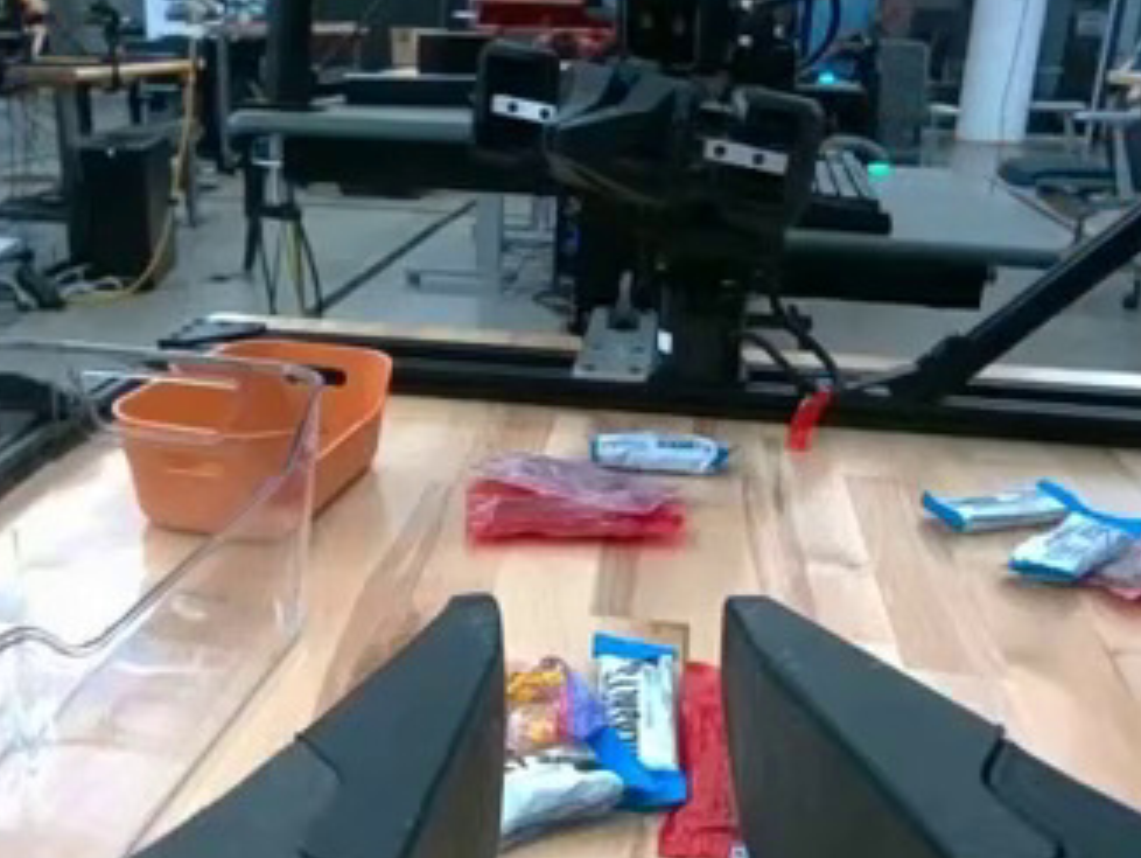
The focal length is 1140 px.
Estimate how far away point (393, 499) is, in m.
0.609
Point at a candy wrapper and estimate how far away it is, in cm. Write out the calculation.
Position in the image: (540, 499)
Opposite edges: (466, 499), (673, 495)
Apparent size = √((673 − 466)² + (499 − 495)²) = 207 px
True size ≈ 11.0 cm
Distance = focal length × true size / apparent size = 1140 × 11.0 / 207 = 60.6 cm
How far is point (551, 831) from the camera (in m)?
0.363
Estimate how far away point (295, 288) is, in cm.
133.8
